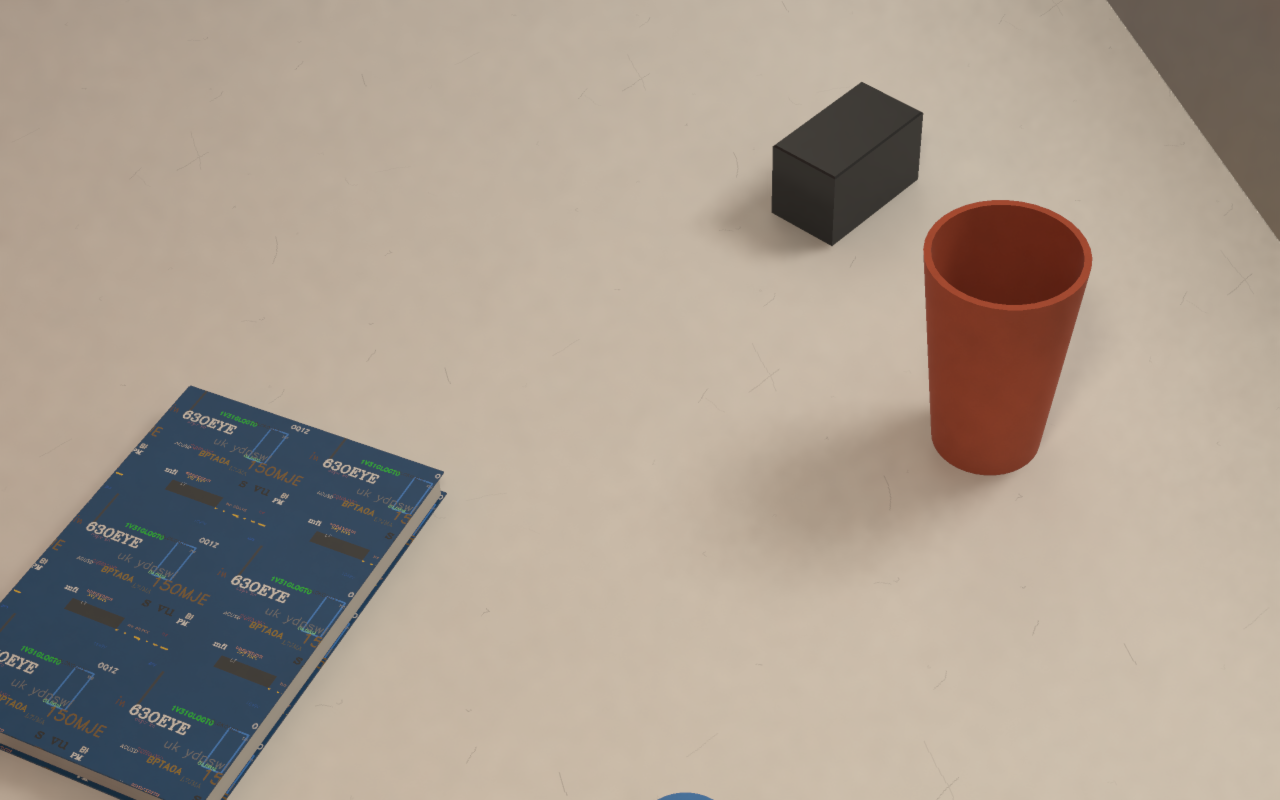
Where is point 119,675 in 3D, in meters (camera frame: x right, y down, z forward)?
(-0.196, 0.104, 0.829)

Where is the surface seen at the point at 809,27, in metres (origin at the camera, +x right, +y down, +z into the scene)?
(0.088, -0.192, 1.135)

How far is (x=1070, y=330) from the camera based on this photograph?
85.9cm

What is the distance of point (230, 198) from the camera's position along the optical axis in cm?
104.9

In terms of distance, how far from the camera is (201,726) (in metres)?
0.81

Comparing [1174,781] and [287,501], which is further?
[287,501]

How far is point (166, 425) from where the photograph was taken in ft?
3.03

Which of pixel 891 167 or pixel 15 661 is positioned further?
pixel 891 167

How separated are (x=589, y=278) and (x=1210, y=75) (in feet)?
1.55

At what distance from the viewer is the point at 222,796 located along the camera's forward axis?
0.80 m

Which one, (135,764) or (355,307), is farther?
(355,307)

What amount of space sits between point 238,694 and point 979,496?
30.8 centimetres

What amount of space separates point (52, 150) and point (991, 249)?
0.47 metres

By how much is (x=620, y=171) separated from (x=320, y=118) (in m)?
0.16

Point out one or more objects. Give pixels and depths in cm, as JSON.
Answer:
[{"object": "cup", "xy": [998, 344], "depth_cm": 84.6}]

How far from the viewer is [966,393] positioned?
874mm

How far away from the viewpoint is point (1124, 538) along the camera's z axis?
0.88 metres

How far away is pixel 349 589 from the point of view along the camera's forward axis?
85.6 centimetres
